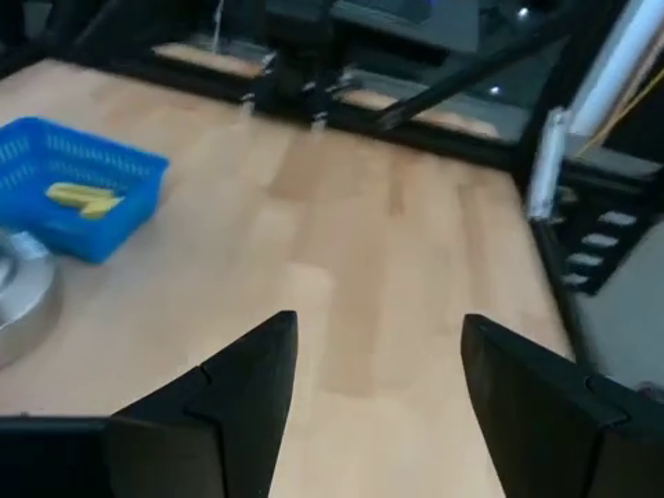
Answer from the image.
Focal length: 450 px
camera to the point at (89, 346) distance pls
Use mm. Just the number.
329
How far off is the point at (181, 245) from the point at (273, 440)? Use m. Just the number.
0.370
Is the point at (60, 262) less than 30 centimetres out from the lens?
No
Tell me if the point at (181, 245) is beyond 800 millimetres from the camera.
No
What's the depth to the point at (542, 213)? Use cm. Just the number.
60.5
